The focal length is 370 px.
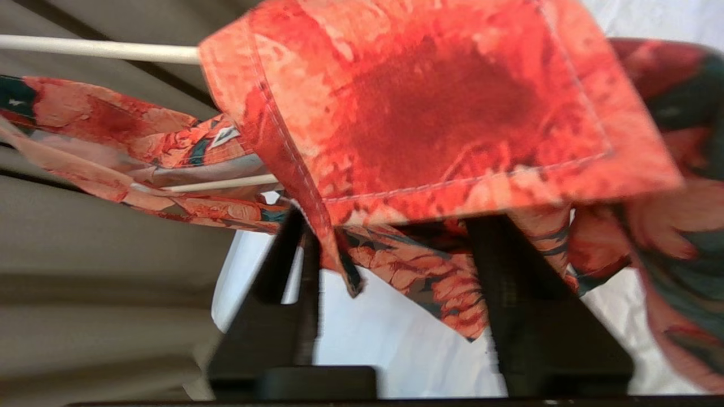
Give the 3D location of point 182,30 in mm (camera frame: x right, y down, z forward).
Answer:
(-555, -536, 1100)

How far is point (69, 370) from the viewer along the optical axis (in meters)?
1.121

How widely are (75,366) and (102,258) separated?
352 mm

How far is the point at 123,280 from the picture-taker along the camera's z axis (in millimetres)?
1224

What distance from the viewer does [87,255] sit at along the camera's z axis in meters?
1.105

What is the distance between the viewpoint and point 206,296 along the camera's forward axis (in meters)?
1.529

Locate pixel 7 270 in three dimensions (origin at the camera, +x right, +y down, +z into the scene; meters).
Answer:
(-0.934, 0.172, 0.936)

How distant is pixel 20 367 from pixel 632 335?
58.11 inches

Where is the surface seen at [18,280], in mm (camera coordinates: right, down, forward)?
(-937, 206, 970)

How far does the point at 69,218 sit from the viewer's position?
101.1 cm

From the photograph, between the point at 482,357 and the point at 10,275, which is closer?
the point at 482,357

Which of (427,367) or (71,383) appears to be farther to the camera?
(71,383)

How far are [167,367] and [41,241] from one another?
2.465 ft

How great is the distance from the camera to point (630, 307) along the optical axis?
57.5 cm

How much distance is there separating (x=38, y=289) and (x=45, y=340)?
6.32 inches

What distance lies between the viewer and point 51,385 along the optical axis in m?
1.083

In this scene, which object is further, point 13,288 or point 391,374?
point 13,288

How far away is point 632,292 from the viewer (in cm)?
57.7

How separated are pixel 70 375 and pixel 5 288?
36.7 cm

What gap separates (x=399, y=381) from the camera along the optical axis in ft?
2.274

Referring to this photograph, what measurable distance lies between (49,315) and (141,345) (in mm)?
359
